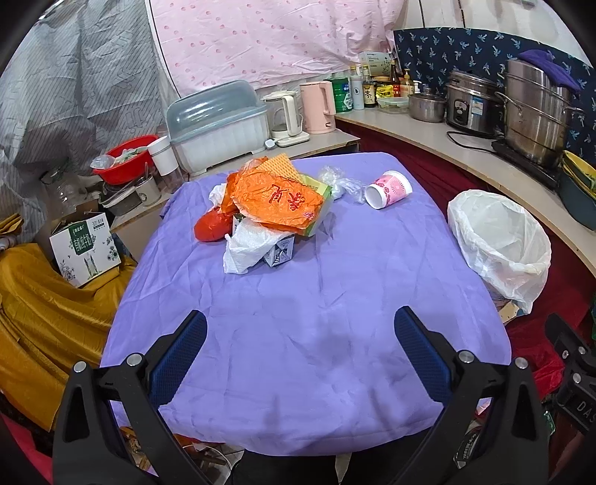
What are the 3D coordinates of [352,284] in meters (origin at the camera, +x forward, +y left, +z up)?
(0.328, -0.079, -0.063)

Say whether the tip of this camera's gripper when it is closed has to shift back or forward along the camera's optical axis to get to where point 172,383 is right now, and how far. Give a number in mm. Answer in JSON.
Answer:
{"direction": "back", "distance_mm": 62}

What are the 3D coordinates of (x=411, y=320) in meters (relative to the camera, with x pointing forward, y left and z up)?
(0.090, -0.051, -0.035)

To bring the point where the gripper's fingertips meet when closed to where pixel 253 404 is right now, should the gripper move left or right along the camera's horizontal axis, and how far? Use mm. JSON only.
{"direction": "left", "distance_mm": 54}

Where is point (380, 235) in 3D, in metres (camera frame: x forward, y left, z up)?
(0.395, -0.147, 0.012)

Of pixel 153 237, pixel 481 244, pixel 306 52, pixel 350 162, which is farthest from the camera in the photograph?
pixel 306 52

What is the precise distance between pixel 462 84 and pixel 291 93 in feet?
2.322

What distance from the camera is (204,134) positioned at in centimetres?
70.8

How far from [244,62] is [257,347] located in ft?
3.498

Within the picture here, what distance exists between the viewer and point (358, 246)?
0.382 m

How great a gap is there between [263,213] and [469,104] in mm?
897

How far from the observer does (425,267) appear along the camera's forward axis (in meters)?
0.328

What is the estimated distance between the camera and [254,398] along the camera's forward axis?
225 millimetres

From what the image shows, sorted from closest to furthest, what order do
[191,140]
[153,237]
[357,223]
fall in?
[357,223] < [153,237] < [191,140]

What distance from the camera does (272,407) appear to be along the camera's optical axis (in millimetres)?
215

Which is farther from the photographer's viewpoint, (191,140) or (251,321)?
(191,140)

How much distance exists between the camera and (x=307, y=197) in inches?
13.57

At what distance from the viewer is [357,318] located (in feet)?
0.944

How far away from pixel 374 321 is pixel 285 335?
0.390ft

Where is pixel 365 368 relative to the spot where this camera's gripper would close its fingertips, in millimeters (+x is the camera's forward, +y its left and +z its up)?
(106, -80, -115)

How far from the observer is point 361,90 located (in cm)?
95.6

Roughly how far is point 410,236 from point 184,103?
0.877 metres

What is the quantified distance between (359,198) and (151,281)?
18.29 inches

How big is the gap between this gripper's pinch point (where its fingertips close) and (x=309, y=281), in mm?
214

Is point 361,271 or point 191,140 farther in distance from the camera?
point 191,140

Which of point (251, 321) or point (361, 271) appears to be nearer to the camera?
point (251, 321)

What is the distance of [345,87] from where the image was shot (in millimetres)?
923
